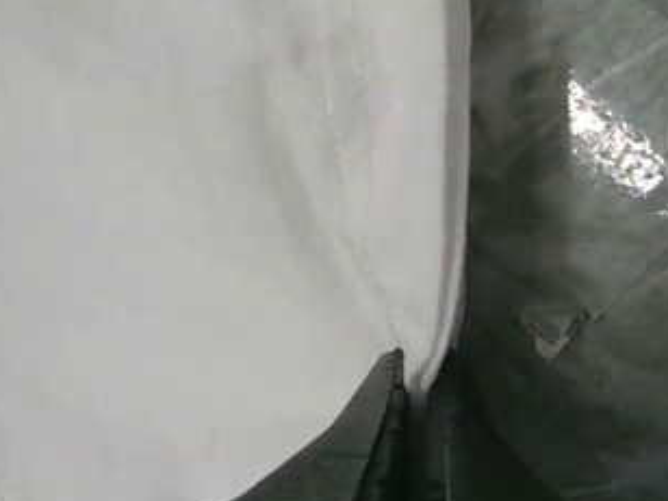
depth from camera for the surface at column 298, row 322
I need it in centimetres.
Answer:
about 16.1 centimeters
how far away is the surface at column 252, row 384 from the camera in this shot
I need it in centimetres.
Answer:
about 17.5 centimeters
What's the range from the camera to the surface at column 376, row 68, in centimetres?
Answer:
about 13.2 centimeters
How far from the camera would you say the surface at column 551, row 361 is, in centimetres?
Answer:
about 13.4 centimeters
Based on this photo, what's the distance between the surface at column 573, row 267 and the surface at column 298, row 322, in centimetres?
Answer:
about 5.6 centimeters
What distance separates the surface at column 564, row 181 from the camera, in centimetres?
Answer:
about 12.3 centimeters
